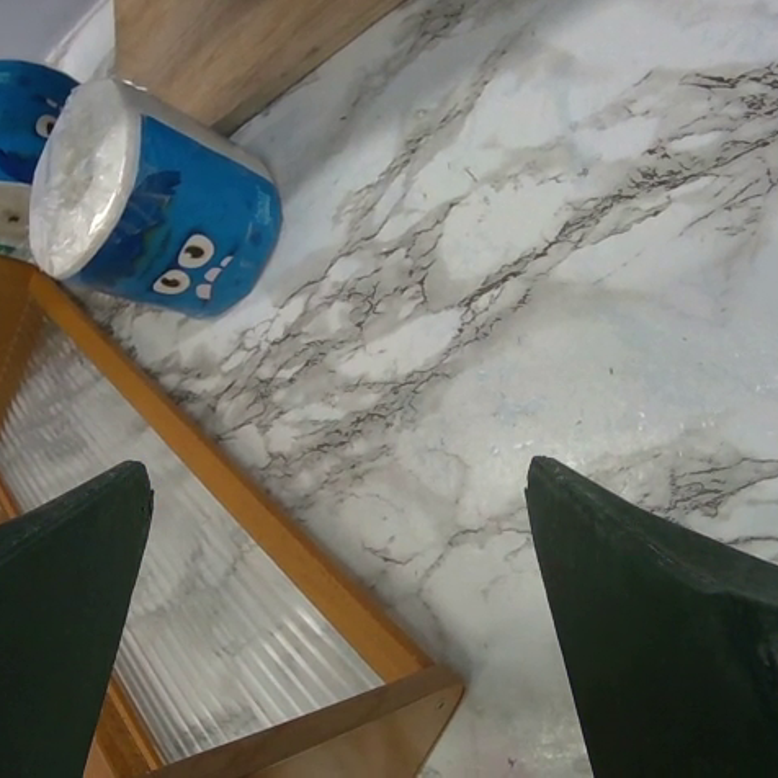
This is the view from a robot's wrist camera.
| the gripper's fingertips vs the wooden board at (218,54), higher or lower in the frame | lower |
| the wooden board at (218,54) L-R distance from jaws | left: 9 centimetres |
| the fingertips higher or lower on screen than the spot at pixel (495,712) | higher |
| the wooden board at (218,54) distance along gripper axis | 37 centimetres |
